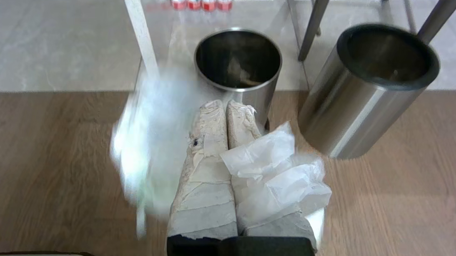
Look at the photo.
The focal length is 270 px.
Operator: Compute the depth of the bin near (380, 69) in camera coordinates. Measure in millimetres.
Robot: Somewhere near 669 millimetres.
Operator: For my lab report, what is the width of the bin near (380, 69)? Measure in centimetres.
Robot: About 21.7 centimetres, judging by the image.
